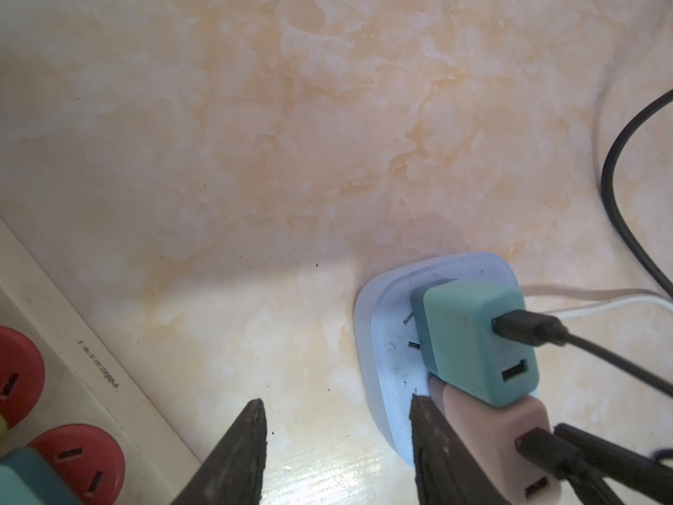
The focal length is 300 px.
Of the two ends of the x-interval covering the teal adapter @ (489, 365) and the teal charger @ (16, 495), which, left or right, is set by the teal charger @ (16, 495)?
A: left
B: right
A
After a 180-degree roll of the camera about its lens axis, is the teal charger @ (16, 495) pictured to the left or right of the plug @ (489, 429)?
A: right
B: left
A
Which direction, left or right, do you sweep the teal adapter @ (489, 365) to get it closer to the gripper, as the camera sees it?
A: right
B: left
B
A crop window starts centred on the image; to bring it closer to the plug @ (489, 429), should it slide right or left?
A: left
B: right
B
